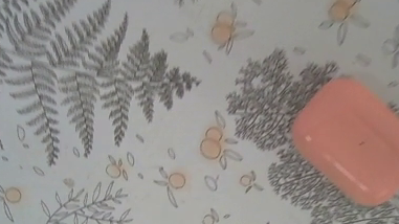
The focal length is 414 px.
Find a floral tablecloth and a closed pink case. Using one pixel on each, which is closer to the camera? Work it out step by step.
Floral tablecloth: pixel (67, 77), depth ≈ 21.8 cm
Closed pink case: pixel (358, 138), depth ≈ 19.1 cm
Depths: 19.1 < 21.8
Answer: closed pink case
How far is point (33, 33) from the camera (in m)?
0.22
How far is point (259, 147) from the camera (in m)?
0.21
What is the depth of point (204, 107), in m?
0.21
